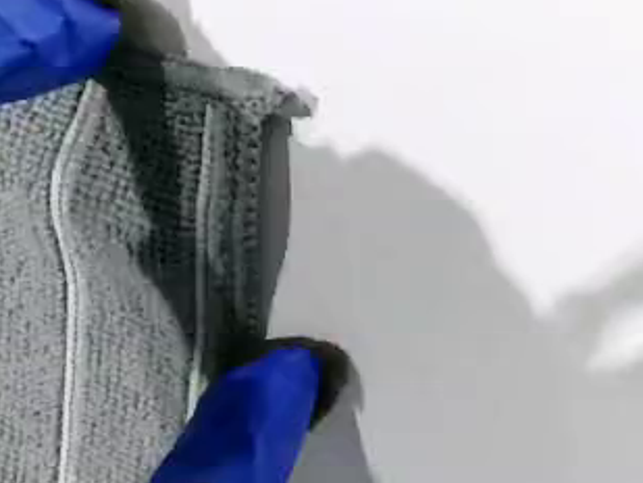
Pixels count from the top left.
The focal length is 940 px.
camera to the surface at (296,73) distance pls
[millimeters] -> 136 millimeters
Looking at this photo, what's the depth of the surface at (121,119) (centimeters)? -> 15.2 centimeters
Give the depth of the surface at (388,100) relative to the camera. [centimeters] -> 12.9 centimeters
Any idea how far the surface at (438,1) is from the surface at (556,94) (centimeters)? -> 2.0 centimeters
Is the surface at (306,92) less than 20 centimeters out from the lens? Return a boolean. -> true
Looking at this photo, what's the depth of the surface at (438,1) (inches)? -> 4.8 inches
